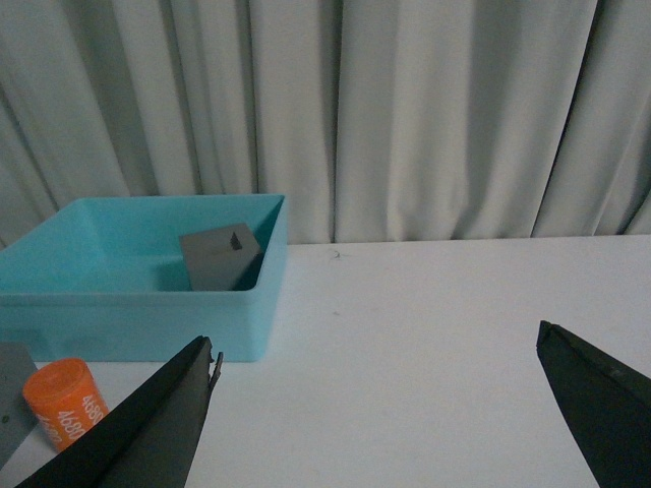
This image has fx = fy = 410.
wrist camera vertical offset from the gripper axis to the orange cylinder
Reply in plain English.
Answer: In the gripper frame, the orange cylinder's up/down displacement from the approach line is 0.190 metres down.
Would you need to slide right to line up with the orange cylinder? Answer yes or no.
Answer: No.
What's the depth to the orange cylinder? Reply in plain English.
Answer: The photo places the orange cylinder at a depth of 0.319 metres.
